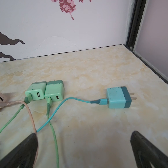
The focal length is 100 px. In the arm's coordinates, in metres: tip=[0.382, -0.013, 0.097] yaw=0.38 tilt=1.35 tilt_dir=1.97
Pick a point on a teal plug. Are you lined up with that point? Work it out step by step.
Teal plug: pixel (118, 97)
Where the gripper would land if it went straight down: (87, 163)
Offset right in the image: about 0.069 m
Offset up in the image: about 0.093 m
Image right, in the arm's axes = (cos(yaw), sin(yaw)) = (cos(0.38), sin(0.38)) = (0.929, 0.371)
Image up, in the arm's axes = (-sin(yaw), cos(yaw)) = (-0.371, 0.929)
Move = offset right * image right + offset up * image up = 0.069 * (0.929, 0.371) + 0.093 * (-0.371, 0.929) = (0.030, 0.112) m
New position = tip + move = (0.382, -0.013) + (0.030, 0.112) = (0.412, 0.099) m
Length of the move = sqrt(0.030^2 + 0.112^2) = 0.116 m
Lined up (within 0.02 m)? 0.116 >= 0.02, so no
